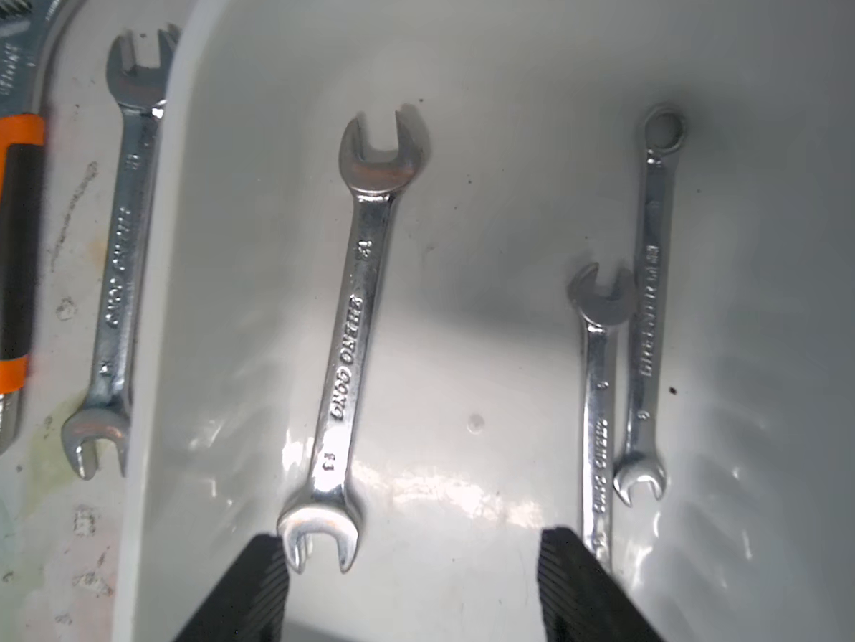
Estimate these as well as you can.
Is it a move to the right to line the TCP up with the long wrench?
No.

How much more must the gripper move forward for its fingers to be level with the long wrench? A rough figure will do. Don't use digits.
Eight centimetres.

